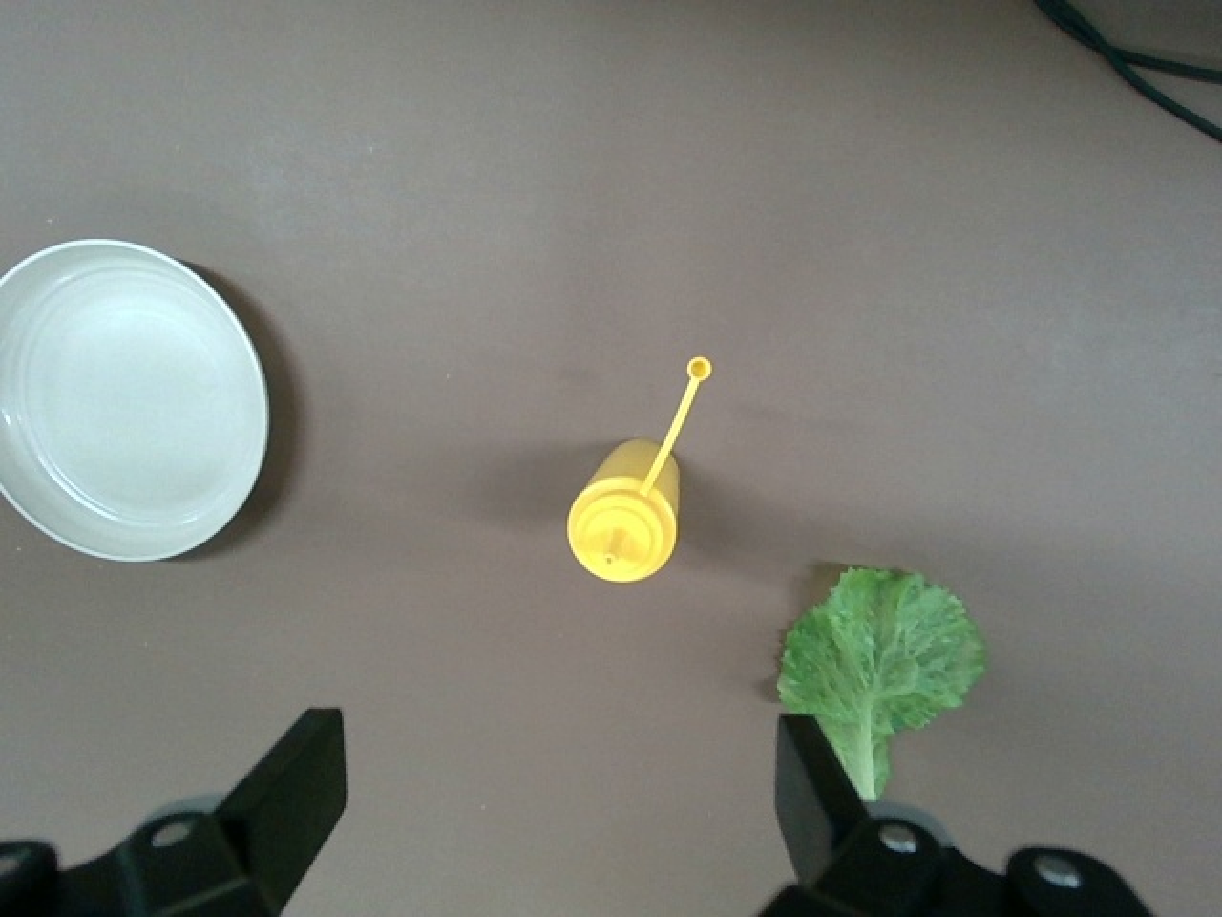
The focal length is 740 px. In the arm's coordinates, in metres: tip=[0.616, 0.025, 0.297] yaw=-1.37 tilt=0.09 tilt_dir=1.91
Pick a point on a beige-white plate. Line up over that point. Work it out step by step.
Beige-white plate: at (125, 400)
Where the gripper would land: (617, 559)
Gap right in the picture ≈ -0.330 m
Gap up in the picture ≈ 0.064 m
Picture right, in the arm's axes = (cos(yaw), sin(yaw)) = (cos(-1.37), sin(-1.37)) = (0.199, -0.980)
Picture up, in the arm's axes = (-sin(yaw), cos(yaw)) = (0.980, 0.199)
Move = gap right × picture right + gap up × picture up = -0.330 × (0.199, -0.980) + 0.064 × (0.980, 0.199) = (-0.003, 0.336) m
Goal = tip + move = (0.616, 0.025) + (-0.003, 0.336) = (0.613, 0.361) m
Distance to move = √((-0.003)² + 0.336²) = 0.336 m
Already lined up (within 0.02 m)? 0.336 ≥ 0.02, so no
